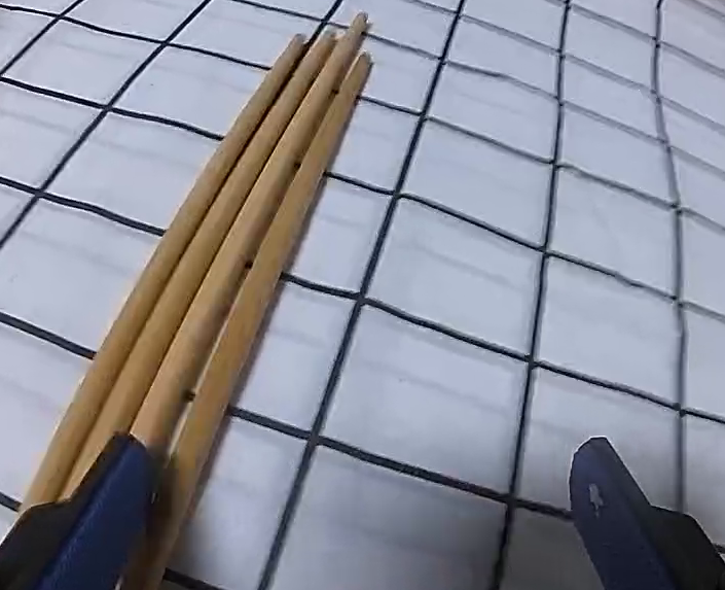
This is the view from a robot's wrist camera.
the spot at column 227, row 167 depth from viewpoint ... 17.3 cm.
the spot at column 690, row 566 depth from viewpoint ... 7.4 cm.
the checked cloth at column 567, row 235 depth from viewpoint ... 18.7 cm.
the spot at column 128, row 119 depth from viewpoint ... 18.0 cm.
